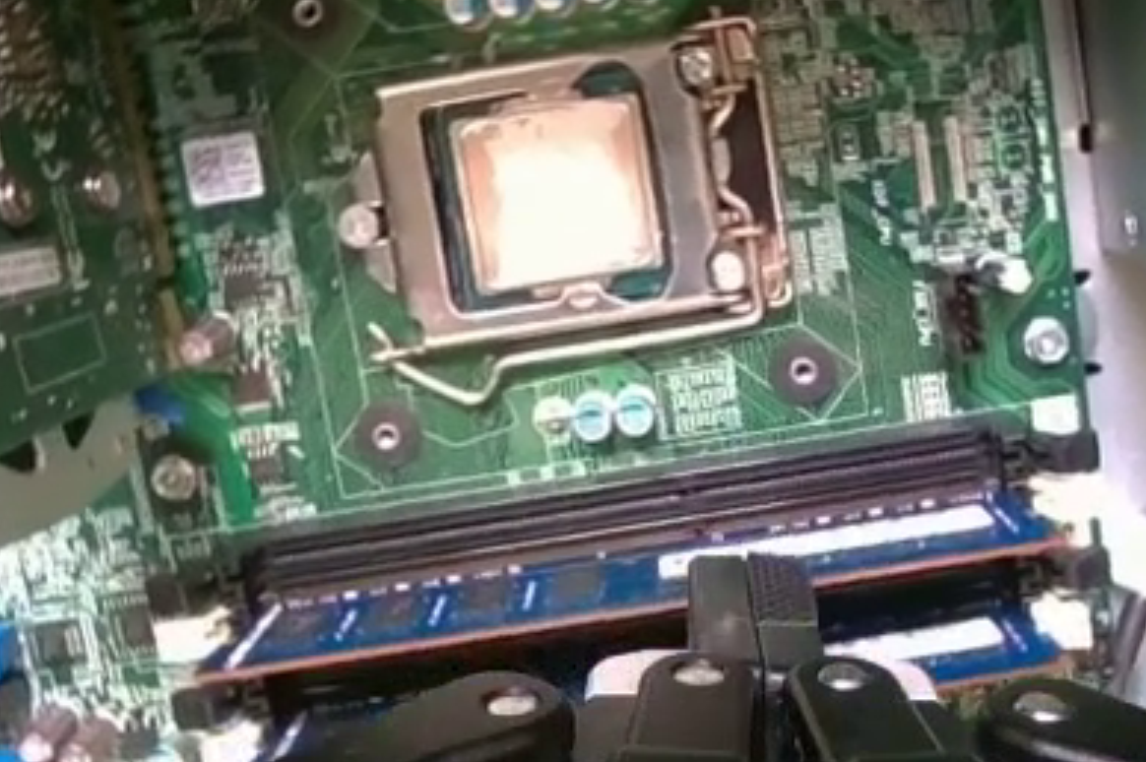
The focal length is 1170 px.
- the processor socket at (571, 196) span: 7.3 centimeters
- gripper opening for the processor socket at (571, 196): 5.0 centimeters
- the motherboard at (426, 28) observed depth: 19.9 centimeters
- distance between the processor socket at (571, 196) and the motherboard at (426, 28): 3.8 centimeters
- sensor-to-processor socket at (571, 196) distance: 19.8 centimeters
